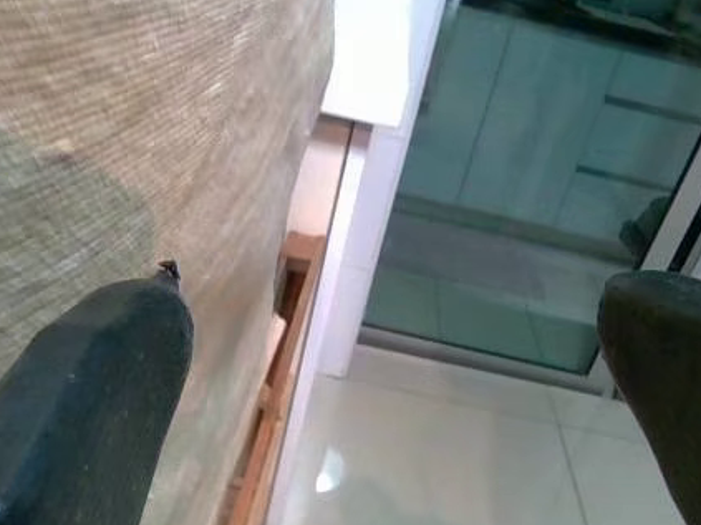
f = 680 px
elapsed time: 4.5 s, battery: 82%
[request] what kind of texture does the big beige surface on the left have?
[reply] it has a woven texture with fine lines running across it.
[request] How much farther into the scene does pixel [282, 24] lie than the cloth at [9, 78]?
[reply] Estimated 106 mm.
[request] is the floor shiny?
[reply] yes, the pale floor is glossy and reflects a bright spot of light.
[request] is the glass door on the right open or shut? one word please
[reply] shut
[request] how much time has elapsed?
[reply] 4.5 seconds
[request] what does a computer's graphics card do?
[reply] it handles drawing images and video so they can be shown on the screen.
